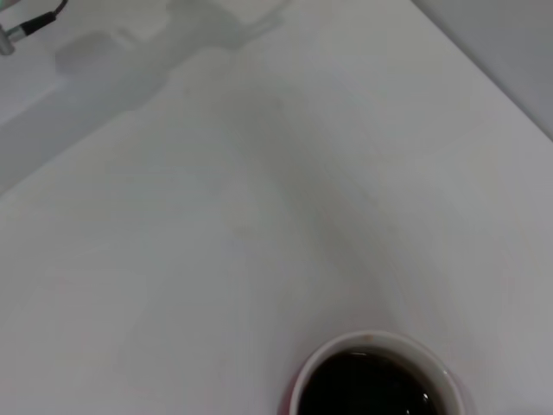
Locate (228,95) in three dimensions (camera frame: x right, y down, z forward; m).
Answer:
(-0.045, -0.094, 0.434)

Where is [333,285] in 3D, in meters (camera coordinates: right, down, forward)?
(0.035, 0.052, 0.351)

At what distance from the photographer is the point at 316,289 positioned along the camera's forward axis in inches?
13.76

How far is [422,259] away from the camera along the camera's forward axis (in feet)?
1.184

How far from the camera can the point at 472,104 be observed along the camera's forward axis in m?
0.431

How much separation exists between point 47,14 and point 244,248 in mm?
255

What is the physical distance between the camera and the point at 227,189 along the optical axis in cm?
38.8

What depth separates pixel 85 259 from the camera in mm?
359

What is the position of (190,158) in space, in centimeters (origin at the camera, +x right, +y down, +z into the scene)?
(-7.1, -3.8, 40.2)

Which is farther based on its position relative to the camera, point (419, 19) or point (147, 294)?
point (419, 19)

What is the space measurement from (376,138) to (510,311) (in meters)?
0.159

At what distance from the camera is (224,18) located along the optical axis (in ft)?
1.574

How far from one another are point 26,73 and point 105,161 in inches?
4.74

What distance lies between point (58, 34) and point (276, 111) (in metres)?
0.212

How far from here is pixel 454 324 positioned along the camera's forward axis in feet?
1.114

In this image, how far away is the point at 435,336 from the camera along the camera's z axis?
33.5cm

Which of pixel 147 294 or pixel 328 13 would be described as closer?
pixel 147 294

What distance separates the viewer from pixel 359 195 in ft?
1.266

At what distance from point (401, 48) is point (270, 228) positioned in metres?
0.211

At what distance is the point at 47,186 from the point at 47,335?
0.114 metres
